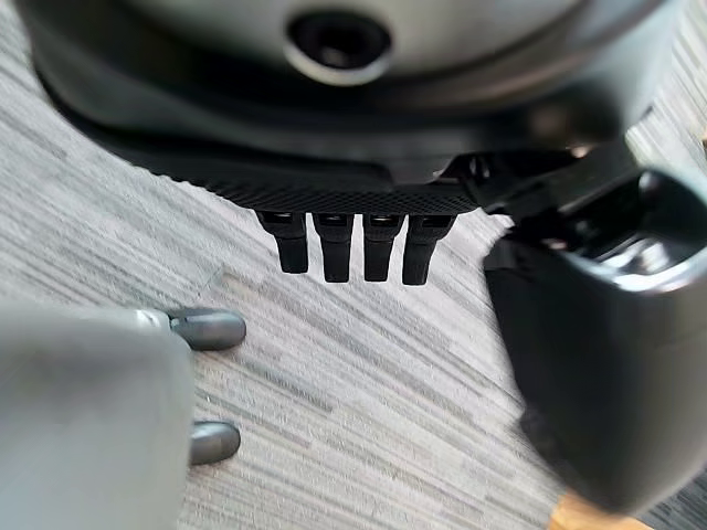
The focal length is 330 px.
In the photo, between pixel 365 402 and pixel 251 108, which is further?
pixel 365 402

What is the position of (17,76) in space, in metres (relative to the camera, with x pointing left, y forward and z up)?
(0.528, 0.486, 0.303)

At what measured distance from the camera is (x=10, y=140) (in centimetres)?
48.3

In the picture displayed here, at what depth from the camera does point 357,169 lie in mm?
62

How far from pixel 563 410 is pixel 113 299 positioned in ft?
2.071

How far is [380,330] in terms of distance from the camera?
69.3 cm

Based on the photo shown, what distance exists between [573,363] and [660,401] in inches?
0.81

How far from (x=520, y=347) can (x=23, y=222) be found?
0.689 m

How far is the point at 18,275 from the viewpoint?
19.01 inches

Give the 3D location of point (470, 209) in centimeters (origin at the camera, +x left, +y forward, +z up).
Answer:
(-2.5, 8.4, 1.7)

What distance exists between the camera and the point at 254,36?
0.041 meters

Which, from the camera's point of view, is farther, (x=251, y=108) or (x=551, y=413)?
(x=551, y=413)

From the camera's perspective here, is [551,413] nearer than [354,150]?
No

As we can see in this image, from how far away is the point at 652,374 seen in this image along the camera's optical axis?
0.077 meters

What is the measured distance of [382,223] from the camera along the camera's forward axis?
0.438 ft

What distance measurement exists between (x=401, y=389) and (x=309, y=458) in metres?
0.223

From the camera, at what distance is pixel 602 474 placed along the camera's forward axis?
80 mm

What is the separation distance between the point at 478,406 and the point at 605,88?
2.764ft

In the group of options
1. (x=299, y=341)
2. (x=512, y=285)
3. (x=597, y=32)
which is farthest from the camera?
(x=299, y=341)

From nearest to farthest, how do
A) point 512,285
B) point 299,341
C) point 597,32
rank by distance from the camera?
point 597,32 < point 512,285 < point 299,341

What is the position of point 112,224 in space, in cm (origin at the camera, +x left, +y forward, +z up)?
(40.4, 52.7, 8.5)

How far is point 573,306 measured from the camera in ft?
0.208

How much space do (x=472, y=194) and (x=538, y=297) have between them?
0.026 m
